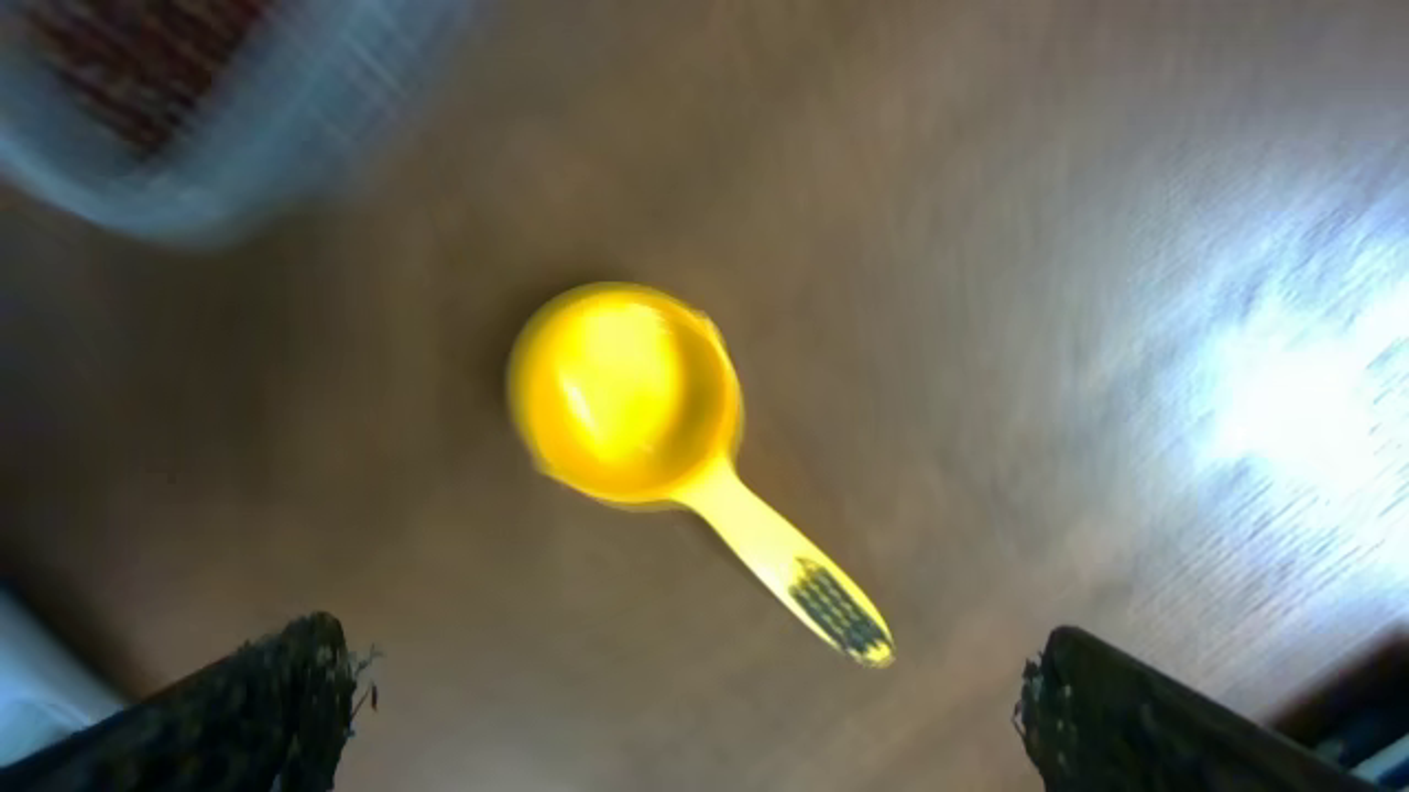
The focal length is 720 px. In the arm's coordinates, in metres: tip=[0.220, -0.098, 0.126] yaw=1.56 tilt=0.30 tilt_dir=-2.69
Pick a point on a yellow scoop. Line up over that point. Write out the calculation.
Yellow scoop: at (624, 383)
Where the gripper would land: (760, 430)
Offset right in the picture ≈ -0.045 m
Offset up in the picture ≈ 0.015 m
Picture right, in the arm's axes = (cos(yaw), sin(yaw)) = (cos(1.56), sin(1.56)) = (0.011, 1.000)
Picture up, in the arm's axes = (-sin(yaw), cos(yaw)) = (-1.000, 0.011)
Move = offset right × picture right + offset up × picture up = -0.045 × (0.011, 1.000) + 0.015 × (-1.000, 0.011) = (-0.015, -0.045) m
Goal = tip + move = (0.220, -0.098) + (-0.015, -0.045) = (0.205, -0.143) m
Distance to move = √((-0.015)² + (-0.045)²) = 0.047 m
Lined up already (within 0.02 m)? 0.047 ≥ 0.02, so no
